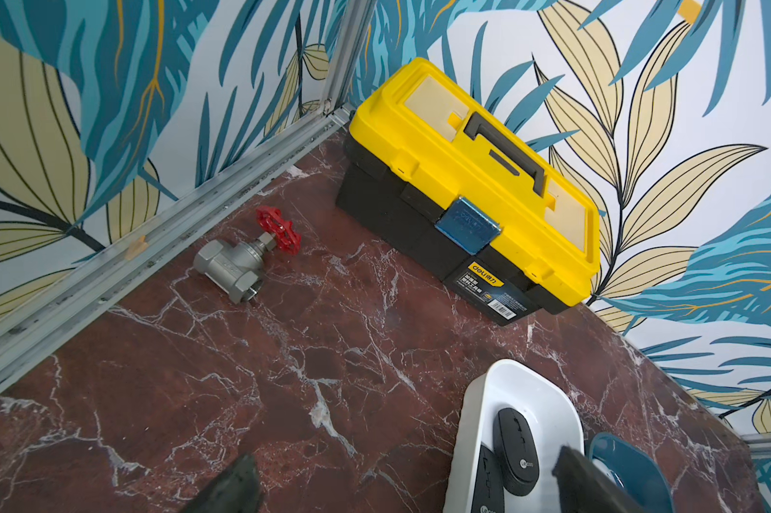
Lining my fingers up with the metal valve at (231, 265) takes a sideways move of 7.3 inches to the left.
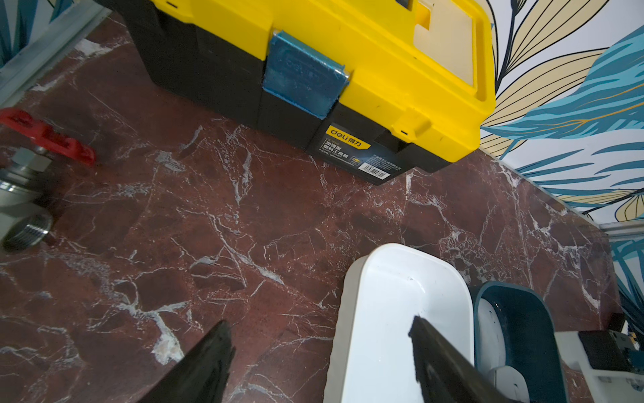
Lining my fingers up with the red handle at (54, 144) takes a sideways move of 8.6 inches to the left.
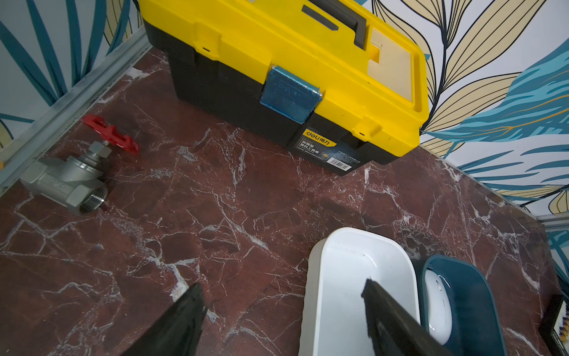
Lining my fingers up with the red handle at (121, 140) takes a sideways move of 7.7 inches to the left.
